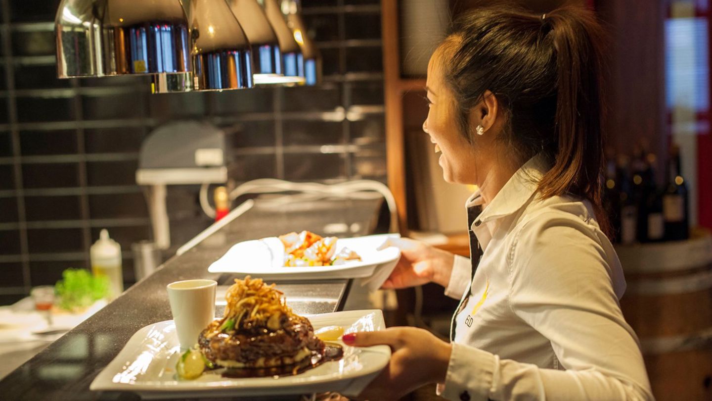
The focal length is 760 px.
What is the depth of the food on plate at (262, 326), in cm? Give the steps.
Opposite edges: (198, 346), (342, 347)
Physical size ≈ 19.7 cm
Size in pixels = √((342 - 198)² + (347 - 346)²) = 144 px
Distance from the camera = focal length · physical size / size in pixels = 760 · 19.7 / 144 = 104.0 cm
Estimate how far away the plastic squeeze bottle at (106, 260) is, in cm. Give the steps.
Opposite edges: (105, 229), (109, 301)
Physical size ≈ 28.2 cm
Size in pixels = √((109 - 105)² + (301 - 229)²) = 72 px
Distance from the camera = focal length · physical size / size in pixels = 760 · 28.2 / 72 = 297.7 cm
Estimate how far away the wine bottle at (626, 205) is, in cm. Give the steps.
Opposite edges: (625, 155), (629, 244)
Physical size ≈ 34.2 cm
Size in pixels = √((629 - 625)² + (244 - 155)²) = 89 px
Distance from the camera = focal length · physical size / size in pixels = 760 · 34.2 / 89 = 292.0 cm
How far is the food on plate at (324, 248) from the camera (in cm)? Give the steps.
Opposite edges: (284, 256), (360, 256)
Physical size ≈ 17.9 cm
Size in pixels = 360 - 284 = 76 px
Distance from the camera = focal length · physical size / size in pixels = 760 · 17.9 / 76 = 179.0 cm
